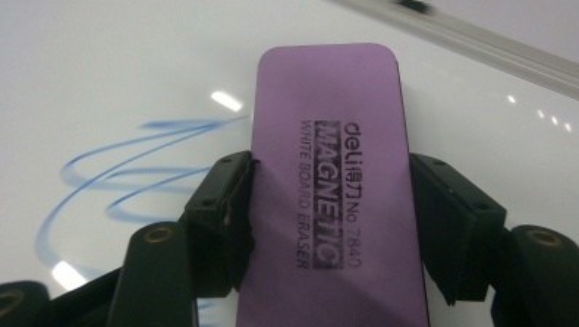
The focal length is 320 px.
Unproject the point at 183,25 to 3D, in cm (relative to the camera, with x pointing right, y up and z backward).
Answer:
(-5.4, 7.0, -16.2)

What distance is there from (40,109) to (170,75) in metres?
0.062

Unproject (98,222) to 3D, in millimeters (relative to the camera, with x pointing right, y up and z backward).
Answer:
(-75, -23, -127)

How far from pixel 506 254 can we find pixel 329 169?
0.044 meters

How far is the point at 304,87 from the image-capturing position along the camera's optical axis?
96 millimetres

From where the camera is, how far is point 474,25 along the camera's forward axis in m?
0.148

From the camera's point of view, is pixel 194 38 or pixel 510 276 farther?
pixel 194 38

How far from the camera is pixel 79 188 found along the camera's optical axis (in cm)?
13.3

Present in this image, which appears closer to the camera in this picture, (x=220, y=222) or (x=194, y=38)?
(x=220, y=222)

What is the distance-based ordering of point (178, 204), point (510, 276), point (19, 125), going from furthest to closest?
point (19, 125) → point (178, 204) → point (510, 276)

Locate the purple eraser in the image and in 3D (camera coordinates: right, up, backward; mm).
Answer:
(339, 167), at (14, -1, -86)

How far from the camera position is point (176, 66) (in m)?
0.153

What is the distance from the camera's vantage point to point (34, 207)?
131mm

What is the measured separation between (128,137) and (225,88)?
47 mm

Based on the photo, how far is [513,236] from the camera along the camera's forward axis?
6.2cm

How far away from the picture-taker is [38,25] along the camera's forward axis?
0.560 feet

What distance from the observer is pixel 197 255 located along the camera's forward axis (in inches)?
2.78

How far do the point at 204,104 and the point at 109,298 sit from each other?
0.097 metres
